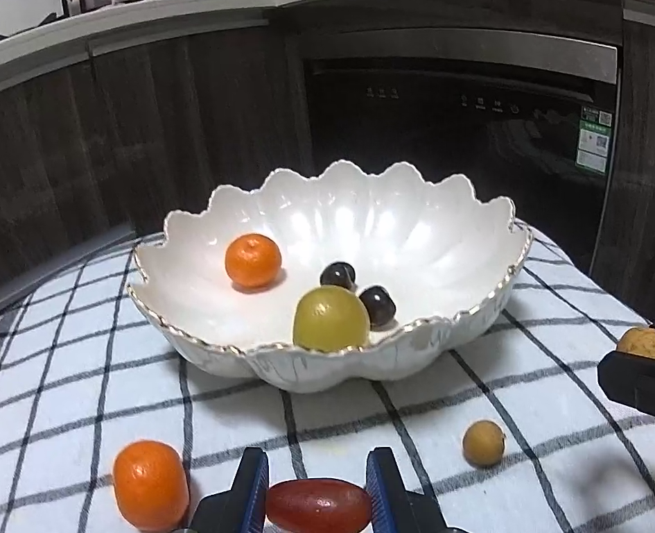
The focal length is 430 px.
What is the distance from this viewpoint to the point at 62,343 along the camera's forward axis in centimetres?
31.6

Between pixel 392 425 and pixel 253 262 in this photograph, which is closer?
pixel 392 425

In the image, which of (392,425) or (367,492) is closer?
(367,492)

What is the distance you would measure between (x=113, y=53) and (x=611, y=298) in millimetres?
762

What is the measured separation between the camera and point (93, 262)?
455 millimetres

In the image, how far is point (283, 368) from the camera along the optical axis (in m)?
0.194

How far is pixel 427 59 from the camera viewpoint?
0.607m

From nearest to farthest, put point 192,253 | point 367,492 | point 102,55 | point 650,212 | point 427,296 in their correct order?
point 367,492 → point 427,296 → point 192,253 → point 650,212 → point 102,55

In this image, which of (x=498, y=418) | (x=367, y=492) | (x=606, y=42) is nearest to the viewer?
(x=367, y=492)

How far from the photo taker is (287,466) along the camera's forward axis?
0.667 feet

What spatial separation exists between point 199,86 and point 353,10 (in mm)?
308

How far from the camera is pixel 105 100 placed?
613 mm

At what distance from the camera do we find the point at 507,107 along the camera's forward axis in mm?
545

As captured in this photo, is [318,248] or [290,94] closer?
[318,248]

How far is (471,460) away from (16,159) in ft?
2.364

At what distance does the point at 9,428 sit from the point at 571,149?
2.222 ft

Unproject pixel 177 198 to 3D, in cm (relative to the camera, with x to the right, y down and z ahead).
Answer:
(-28.1, -13.6, 76.8)

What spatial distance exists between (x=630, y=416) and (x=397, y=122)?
0.614 m

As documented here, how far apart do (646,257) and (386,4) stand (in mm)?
545

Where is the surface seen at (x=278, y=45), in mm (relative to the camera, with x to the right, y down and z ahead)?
(-95, -467, 803)

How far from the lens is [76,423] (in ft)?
0.767

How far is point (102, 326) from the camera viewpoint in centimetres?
33.3

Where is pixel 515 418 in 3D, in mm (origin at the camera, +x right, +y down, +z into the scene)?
(108, 82, 214)
